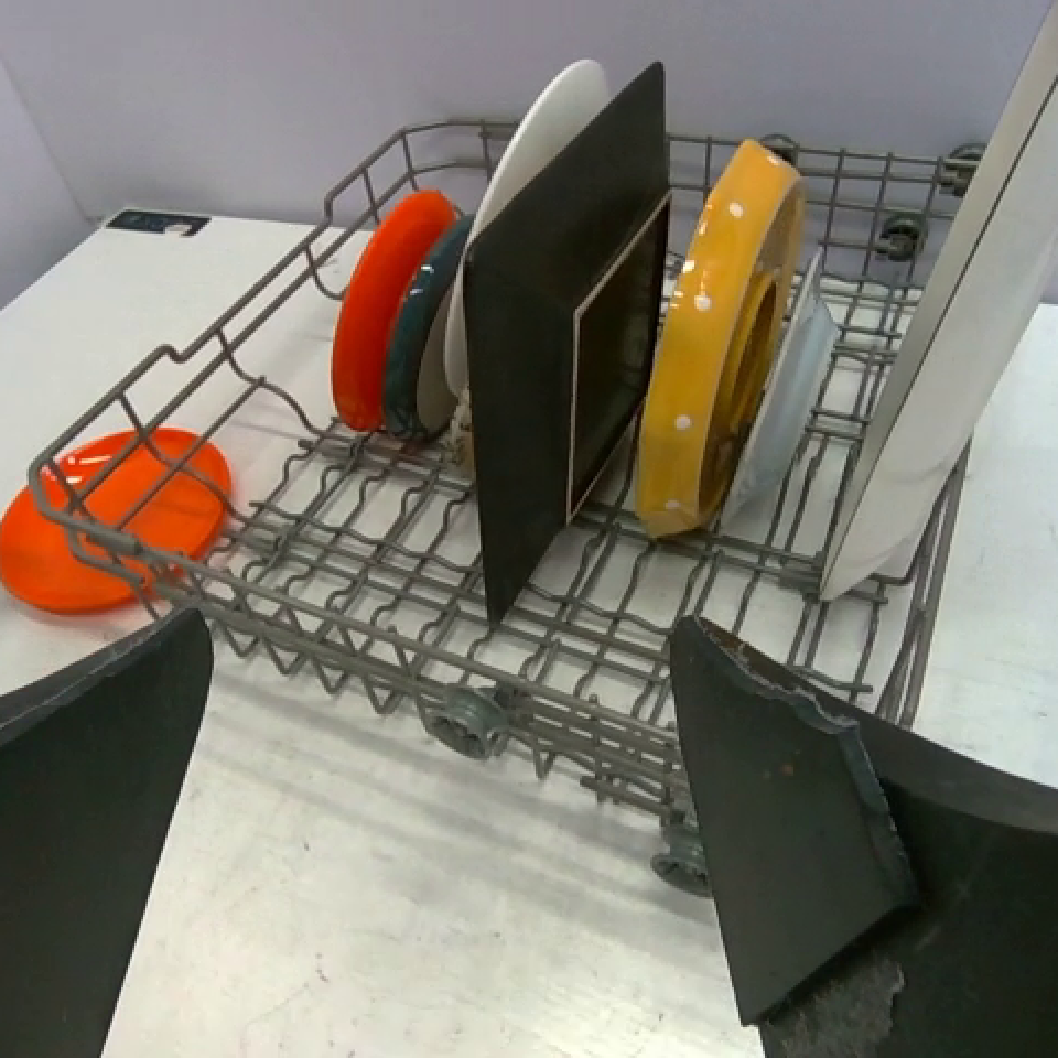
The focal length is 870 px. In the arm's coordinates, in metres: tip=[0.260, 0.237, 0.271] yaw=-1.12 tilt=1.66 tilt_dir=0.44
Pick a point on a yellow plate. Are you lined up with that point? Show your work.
Yellow plate: pixel (726, 309)
Spot straight below the gripper: (567, 1038)
Gap right in the image ≈ 0.093 m
Gap up in the image ≈ 0.217 m
Image right, in the arm's axes = (cos(yaw), sin(yaw)) = (cos(-1.12), sin(-1.12)) = (0.436, -0.900)
Image up, in the arm's axes = (-sin(yaw), cos(yaw)) = (0.900, 0.436)
Move = gap right · image right + gap up · image up = 0.093 · (0.436, -0.900) + 0.217 · (0.900, 0.436) = (0.236, 0.011) m
New position = tip + move = (0.260, 0.237) + (0.236, 0.011) = (0.496, 0.248) m
Length of the move = √(0.236² + 0.011²) = 0.236 m
Lined up (within 0.02 m)? 0.236 ≥ 0.02, so no
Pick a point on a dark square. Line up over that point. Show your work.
Dark square: pixel (565, 270)
Spot straight below the gripper: (567, 1038)
Gap right in the image ≈ 0.030 m
Gap up in the image ≈ 0.219 m
Image right, in the arm's axes = (cos(yaw), sin(yaw)) = (cos(-1.12), sin(-1.12)) = (0.436, -0.900)
Image up, in the arm's axes = (-sin(yaw), cos(yaw)) = (0.900, 0.436)
Move = gap right · image right + gap up · image up = 0.030 · (0.436, -0.900) + 0.219 · (0.900, 0.436) = (0.210, 0.068) m
New position = tip + move = (0.260, 0.237) + (0.210, 0.068) = (0.470, 0.305) m
Length of the move = √(0.210² + 0.068²) = 0.221 m
Lined up to begin with (within 0.02 m)? 0.221 ≥ 0.02, so no
